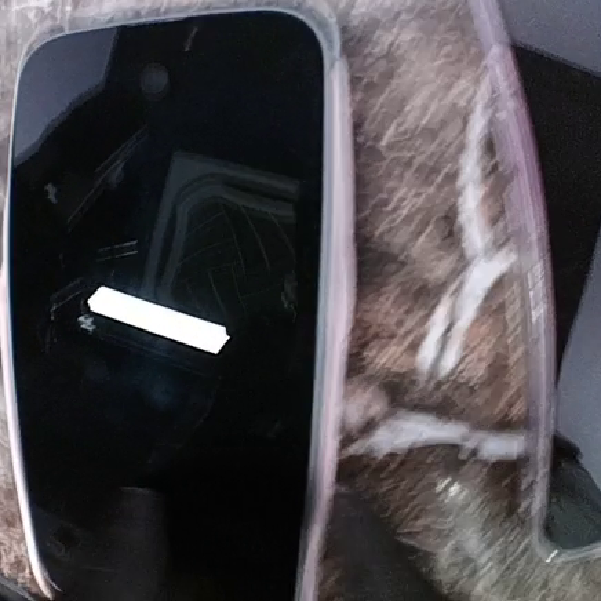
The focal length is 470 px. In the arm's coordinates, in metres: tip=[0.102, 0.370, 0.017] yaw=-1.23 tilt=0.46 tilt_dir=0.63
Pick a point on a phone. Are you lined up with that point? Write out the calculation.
Phone: at (592, 35)
Going straight down, the gripper lands at: (248, 511)
Offset right in the image ≈ 0.081 m
Offset up in the image ≈ 0.106 m
Image right, in the arm's axes = (cos(yaw), sin(yaw)) = (cos(-1.23), sin(-1.23)) = (0.334, -0.942)
Image up, in the arm's axes = (-sin(yaw), cos(yaw)) = (0.942, 0.334)
Move = offset right × image right + offset up × image up = 0.081 × (0.334, -0.942) + 0.106 × (0.942, 0.334) = (0.127, -0.041) m
New position = tip + move = (0.102, 0.370) + (0.127, -0.041) = (0.229, 0.329) m
Length of the move = √(0.127² + (-0.041)²) = 0.133 m
Lined up (within 0.02 m)? 0.133 ≥ 0.02, so no
